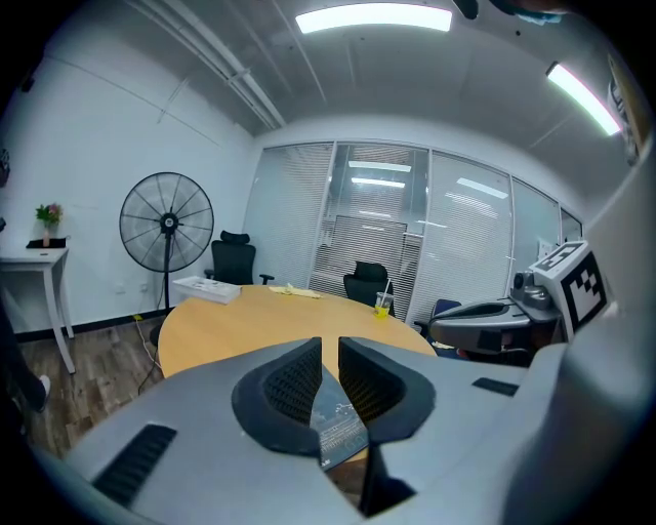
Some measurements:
What's the depth of point <286, 253> in this frame?

1.7 m

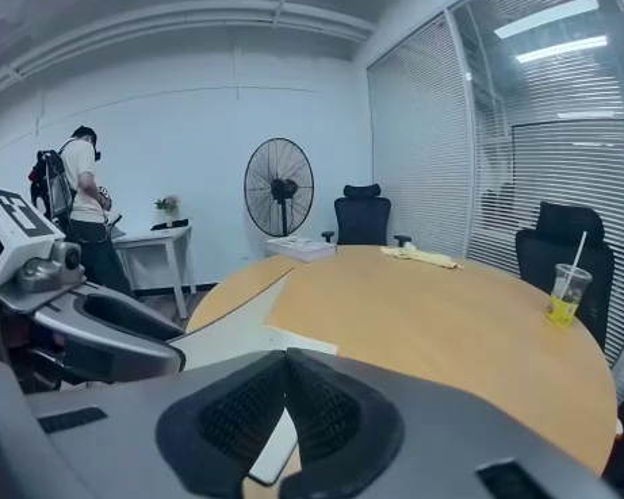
What's the depth of point <278, 226> in this frame?

1.7 m

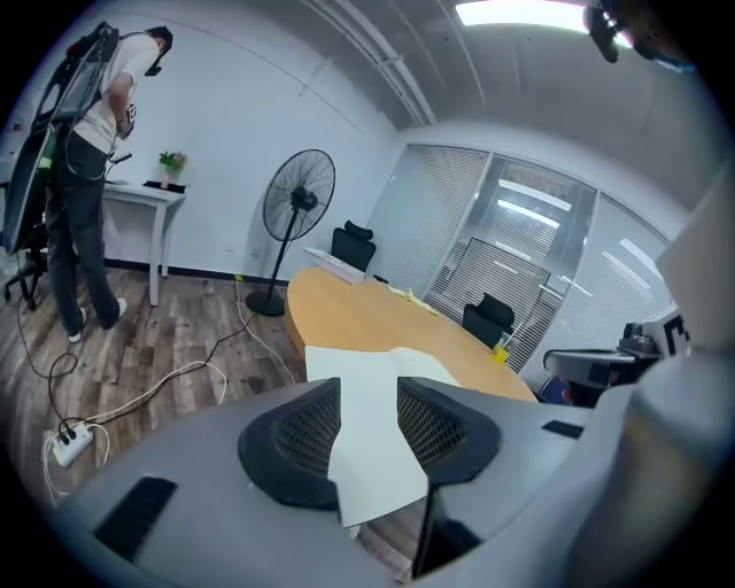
What's the depth of point <423, 215> in this frame?

1.7 m

